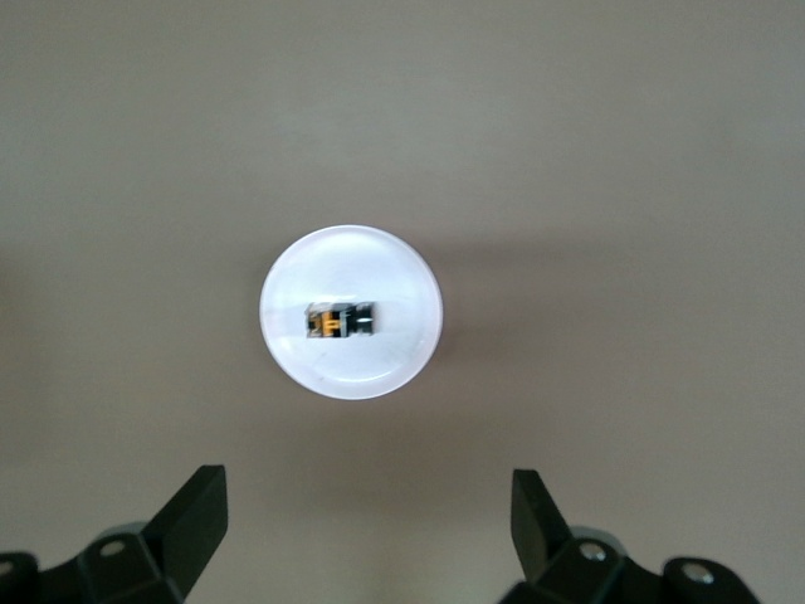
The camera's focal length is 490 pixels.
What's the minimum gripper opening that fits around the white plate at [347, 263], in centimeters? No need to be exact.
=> 18
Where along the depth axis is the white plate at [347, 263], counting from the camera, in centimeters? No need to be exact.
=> 50
